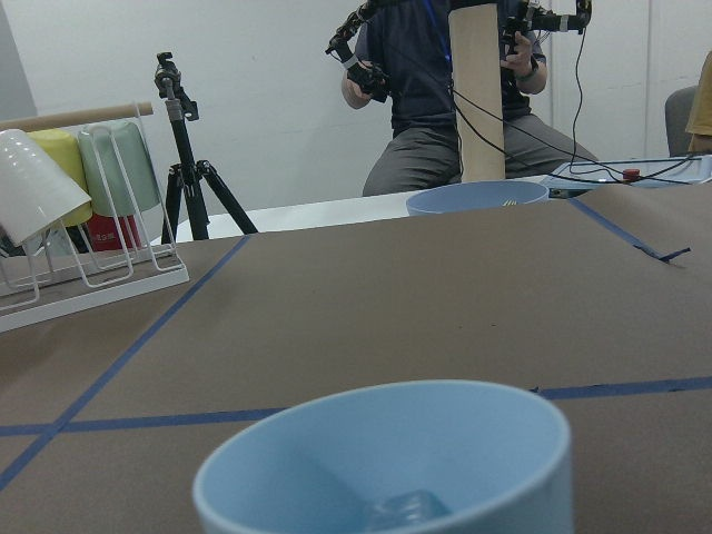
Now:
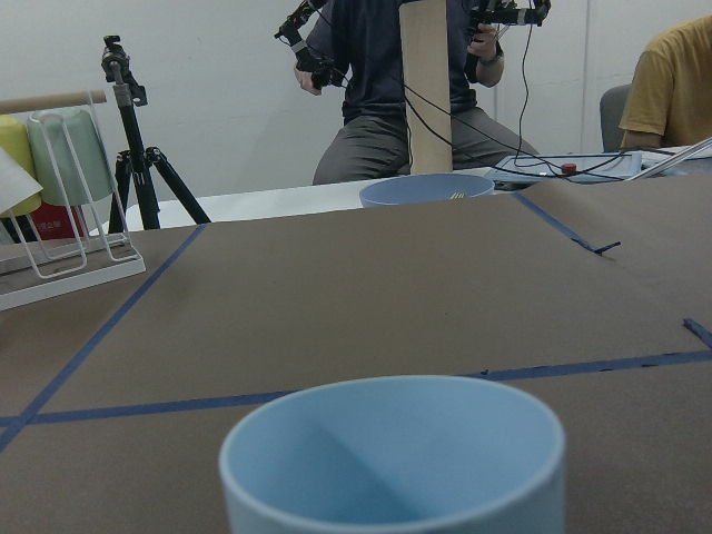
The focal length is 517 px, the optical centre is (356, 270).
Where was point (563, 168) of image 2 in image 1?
[625, 174]
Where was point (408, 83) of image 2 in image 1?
[459, 91]
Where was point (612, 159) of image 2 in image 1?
[679, 164]
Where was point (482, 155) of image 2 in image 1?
[538, 162]
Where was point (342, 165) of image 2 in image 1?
[391, 176]
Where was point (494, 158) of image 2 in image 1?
[551, 165]
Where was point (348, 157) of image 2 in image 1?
[398, 168]
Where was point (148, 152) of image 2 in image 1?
[198, 165]
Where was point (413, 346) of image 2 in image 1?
[455, 360]
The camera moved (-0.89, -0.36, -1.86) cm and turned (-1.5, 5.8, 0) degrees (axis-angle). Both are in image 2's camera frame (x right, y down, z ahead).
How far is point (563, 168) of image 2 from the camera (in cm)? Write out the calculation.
Match in image 1: (625, 174)
Lens distortion: small
Without the rotation = (625, 174) rotated by (1.5, -5.8, 0) degrees = (563, 165)
Shift in y = 165 − 168 = -3 px, too small to triangulate
Estimated depth ≈ 101.3 cm
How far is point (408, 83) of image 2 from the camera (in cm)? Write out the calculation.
Match in image 1: (459, 91)
Lens distortion: small
Without the rotation = (459, 91) rotated by (1.5, -5.8, 0) degrees = (406, 78)
Shift in y = 78 − 83 = -5 px, too small to triangulate
Estimated depth ≈ 116.5 cm
